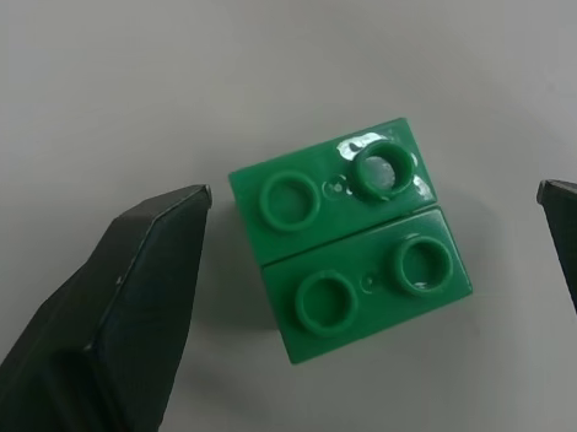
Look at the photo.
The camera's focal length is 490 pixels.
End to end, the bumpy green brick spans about 37 millimetres.
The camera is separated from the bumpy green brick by 95 millimetres.
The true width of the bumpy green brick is 19 millimetres.
